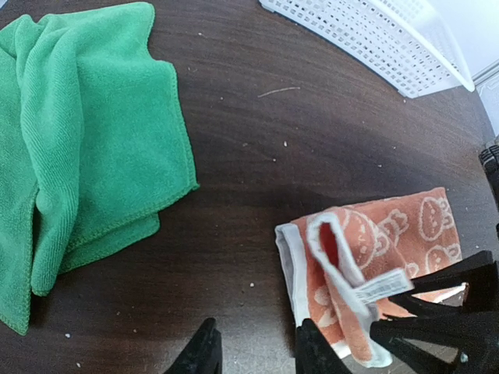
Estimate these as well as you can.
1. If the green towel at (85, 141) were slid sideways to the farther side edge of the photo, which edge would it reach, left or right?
right
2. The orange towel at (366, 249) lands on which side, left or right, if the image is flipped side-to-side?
left
